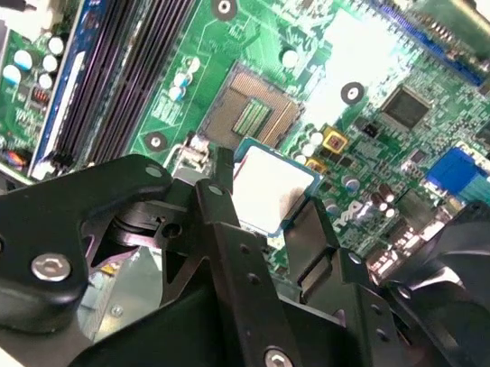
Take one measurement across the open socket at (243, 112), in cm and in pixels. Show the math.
True size ≈ 4.0 cm
Edge pixels: (217, 97), (283, 136)
Size in pixels = √((283 - 217)² + (136 - 97)²) = 77 px
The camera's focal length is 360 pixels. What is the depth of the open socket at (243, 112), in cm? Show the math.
Distance from the camera = focal length × true size / size in pixels = 360 × 4.0 / 77 = 18.7 cm
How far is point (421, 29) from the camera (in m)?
0.147
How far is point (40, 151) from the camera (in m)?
0.165
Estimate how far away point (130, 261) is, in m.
0.201
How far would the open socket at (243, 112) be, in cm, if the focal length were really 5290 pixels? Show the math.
Distance from the camera = focal length × true size / size in pixels = 5290 × 4.0 / 77 = 274.8 cm
